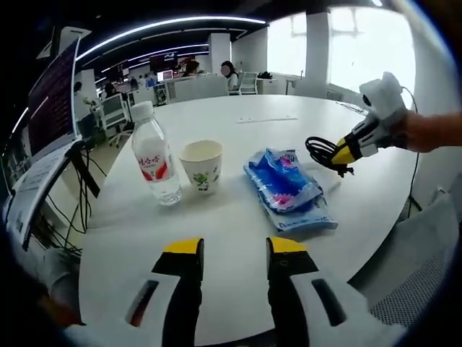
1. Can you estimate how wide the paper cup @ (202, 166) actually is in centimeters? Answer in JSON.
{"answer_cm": 6.2}
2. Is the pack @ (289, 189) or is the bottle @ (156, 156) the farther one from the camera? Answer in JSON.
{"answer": "pack"}
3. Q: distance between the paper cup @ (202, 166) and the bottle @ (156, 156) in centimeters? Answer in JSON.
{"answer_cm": 7.2}
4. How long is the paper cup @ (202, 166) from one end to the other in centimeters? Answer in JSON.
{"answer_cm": 8.8}
